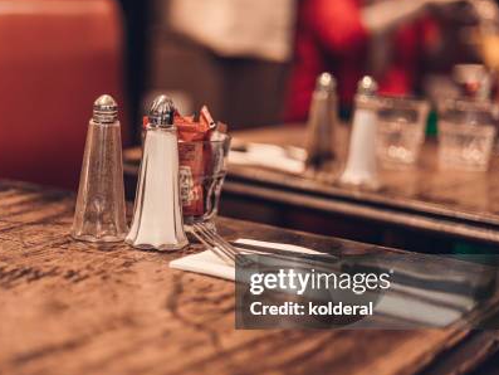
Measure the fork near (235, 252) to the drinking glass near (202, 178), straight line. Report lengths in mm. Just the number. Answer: 90
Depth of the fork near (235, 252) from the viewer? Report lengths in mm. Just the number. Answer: 980
